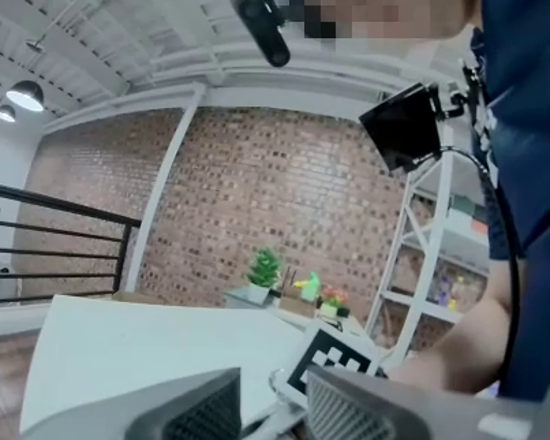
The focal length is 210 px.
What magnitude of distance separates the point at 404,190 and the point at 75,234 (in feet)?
8.727

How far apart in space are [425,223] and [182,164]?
2.251 m

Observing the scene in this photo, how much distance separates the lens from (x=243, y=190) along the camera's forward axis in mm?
1793

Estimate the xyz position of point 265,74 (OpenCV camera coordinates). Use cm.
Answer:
(-9.1, -161.2, 212.4)

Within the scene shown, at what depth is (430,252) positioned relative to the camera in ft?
2.765

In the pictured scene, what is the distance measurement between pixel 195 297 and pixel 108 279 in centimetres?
127.3

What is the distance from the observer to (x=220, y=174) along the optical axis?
1.883 m

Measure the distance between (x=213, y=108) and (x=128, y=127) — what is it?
133.2 cm

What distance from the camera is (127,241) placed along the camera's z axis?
5.812 feet

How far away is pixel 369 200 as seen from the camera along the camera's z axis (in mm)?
1565

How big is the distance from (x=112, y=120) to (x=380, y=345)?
4.265 m

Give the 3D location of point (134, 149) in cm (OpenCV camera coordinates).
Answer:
(-170.9, -94.4, 226.7)

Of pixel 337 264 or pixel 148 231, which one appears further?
pixel 148 231

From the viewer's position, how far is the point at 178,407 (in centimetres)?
5.0

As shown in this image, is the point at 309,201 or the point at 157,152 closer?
the point at 309,201

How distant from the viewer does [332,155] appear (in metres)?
1.712

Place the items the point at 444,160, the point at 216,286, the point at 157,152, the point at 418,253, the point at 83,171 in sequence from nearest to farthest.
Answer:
1. the point at 444,160
2. the point at 418,253
3. the point at 216,286
4. the point at 157,152
5. the point at 83,171

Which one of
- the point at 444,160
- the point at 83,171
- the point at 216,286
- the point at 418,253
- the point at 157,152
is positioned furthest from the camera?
the point at 83,171

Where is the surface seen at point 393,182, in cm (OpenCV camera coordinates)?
(94.4, -32.9, 156.0)

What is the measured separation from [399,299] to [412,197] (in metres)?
0.871

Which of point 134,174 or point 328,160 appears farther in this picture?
point 134,174

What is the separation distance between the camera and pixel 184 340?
16.12 inches

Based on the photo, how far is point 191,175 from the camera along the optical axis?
1.952 m
